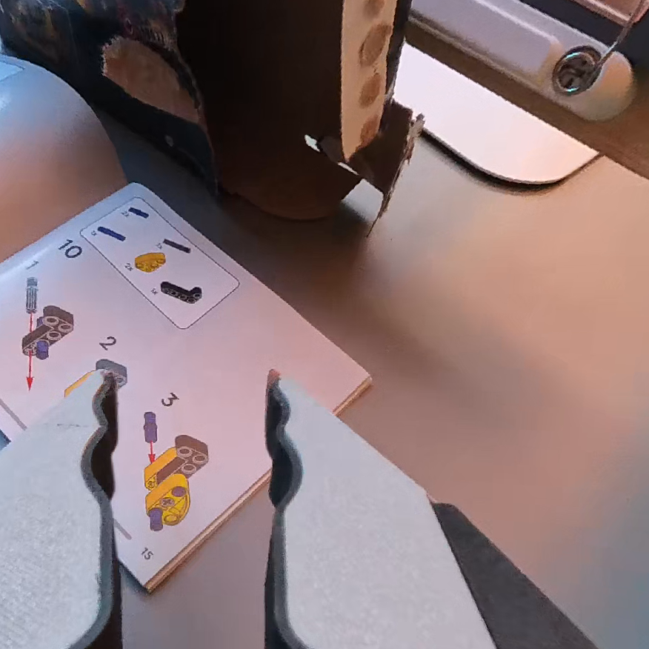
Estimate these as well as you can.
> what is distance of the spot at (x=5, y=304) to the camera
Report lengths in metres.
0.183 m.
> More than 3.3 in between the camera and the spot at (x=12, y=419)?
Yes.
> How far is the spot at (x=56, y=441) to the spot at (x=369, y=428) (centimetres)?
11.7 cm.
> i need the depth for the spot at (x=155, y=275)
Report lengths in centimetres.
20.8 cm.
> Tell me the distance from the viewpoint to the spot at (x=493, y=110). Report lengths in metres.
0.314 m.
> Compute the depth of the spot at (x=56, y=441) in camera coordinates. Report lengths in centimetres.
9.7 cm.
